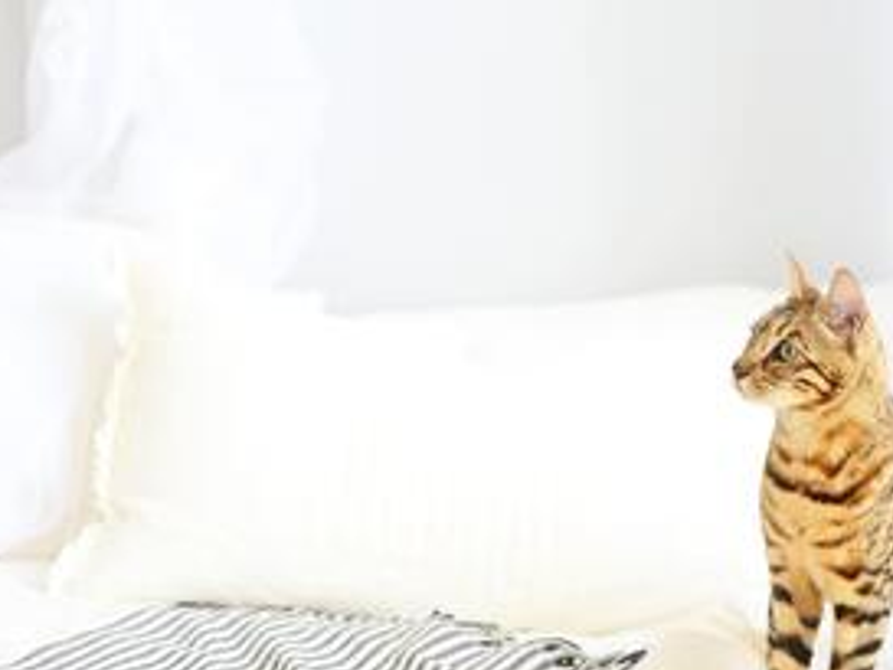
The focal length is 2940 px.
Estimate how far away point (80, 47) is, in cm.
272.9
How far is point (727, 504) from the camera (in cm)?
244.3
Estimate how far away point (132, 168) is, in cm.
275.4
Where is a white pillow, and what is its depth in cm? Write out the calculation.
Location: (426, 455)
Edges: (99, 455), (760, 455)
Size in pixels = 760 − 99 = 661 px
Actual size ≈ 55.0 cm
Depth = focal length × actual size / size in pixels = 2940 × 55.0 / 661 = 244.6 cm
